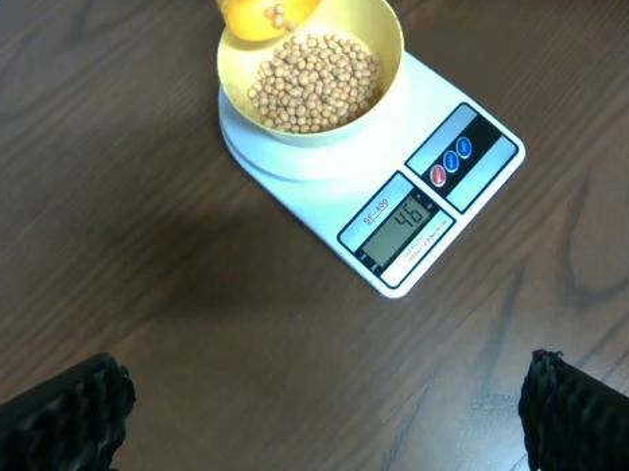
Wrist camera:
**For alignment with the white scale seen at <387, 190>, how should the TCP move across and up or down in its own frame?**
42 millimeters right and 41 millimeters down

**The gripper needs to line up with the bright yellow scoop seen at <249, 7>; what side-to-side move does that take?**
44 millimeters left

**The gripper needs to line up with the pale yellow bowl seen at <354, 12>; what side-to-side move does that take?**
18 millimeters right

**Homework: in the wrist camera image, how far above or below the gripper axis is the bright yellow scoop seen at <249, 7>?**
76 millimeters up

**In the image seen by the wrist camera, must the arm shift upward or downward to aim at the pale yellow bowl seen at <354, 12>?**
Up

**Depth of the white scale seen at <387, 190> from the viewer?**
About 313 millimeters

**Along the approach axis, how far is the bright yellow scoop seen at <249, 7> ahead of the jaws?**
About 200 millimeters

